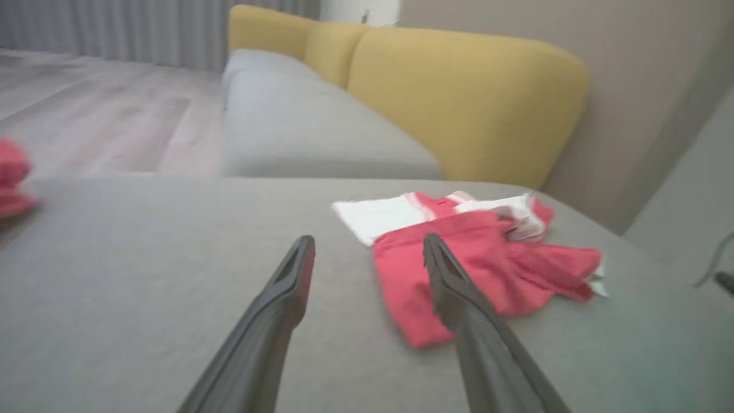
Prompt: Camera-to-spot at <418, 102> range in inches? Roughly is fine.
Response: About 39 inches

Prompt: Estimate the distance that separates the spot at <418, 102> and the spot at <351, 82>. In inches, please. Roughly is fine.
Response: About 28 inches

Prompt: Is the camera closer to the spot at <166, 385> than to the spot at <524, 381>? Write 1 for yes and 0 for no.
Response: 0

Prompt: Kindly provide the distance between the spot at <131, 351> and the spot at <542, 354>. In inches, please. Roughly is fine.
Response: About 12 inches

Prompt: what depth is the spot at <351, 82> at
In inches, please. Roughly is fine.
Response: About 61 inches

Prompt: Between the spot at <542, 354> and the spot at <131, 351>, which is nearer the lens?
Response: The spot at <131, 351>

